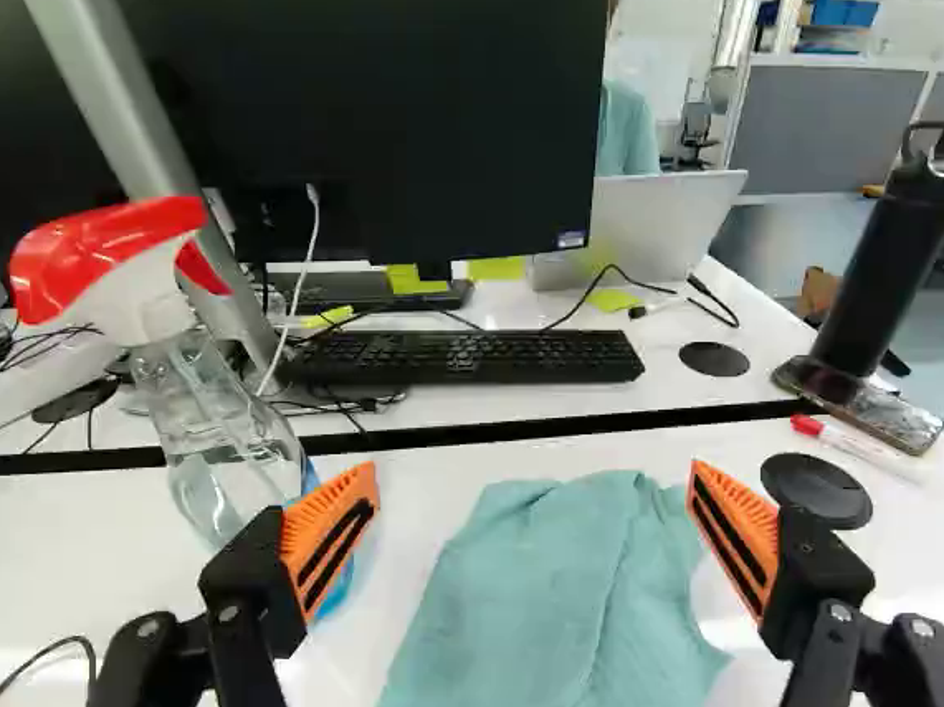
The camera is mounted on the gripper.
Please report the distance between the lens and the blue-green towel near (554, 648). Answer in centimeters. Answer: 23.4 centimeters
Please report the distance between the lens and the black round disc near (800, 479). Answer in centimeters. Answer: 36.8 centimeters
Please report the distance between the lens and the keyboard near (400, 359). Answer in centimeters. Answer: 48.4 centimeters
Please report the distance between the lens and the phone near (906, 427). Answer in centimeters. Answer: 41.0 centimeters
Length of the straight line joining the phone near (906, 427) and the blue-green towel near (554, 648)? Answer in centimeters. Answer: 43.9 centimeters
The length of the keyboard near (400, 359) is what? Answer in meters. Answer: 0.430 meters
